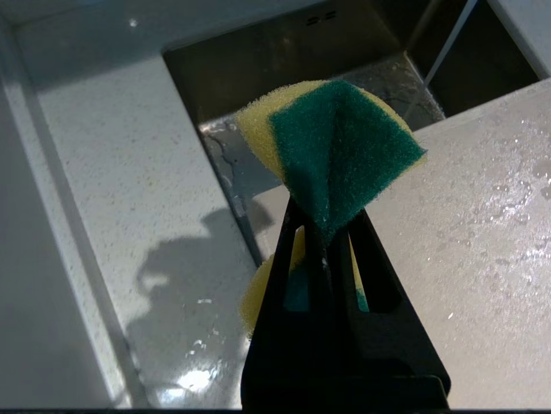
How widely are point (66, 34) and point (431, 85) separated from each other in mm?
656

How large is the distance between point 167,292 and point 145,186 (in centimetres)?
13.0

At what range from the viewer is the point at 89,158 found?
1.508ft

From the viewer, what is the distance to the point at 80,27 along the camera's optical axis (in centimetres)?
50.2

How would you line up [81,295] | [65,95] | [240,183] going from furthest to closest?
1. [240,183]
2. [65,95]
3. [81,295]

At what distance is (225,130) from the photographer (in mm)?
712

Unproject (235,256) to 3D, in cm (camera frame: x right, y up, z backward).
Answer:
(-4.6, -5.7, -43.2)

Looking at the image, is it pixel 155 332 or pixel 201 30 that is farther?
pixel 201 30

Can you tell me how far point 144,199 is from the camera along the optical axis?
44.8 cm

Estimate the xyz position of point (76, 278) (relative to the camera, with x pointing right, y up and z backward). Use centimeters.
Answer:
(-19.5, -7.0, -37.3)

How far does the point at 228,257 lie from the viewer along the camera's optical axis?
43.2cm

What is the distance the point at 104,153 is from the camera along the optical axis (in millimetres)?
463

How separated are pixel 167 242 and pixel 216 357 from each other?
0.138 meters

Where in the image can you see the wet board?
(524, 229)

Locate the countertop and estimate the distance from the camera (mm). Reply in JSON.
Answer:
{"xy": [111, 173], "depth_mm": 456}

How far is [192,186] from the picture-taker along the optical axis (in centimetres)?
45.7

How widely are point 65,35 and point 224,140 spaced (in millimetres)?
292

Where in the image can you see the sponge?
(329,149)

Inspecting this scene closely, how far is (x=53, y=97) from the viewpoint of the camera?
0.478m

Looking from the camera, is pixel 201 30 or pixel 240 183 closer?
pixel 201 30
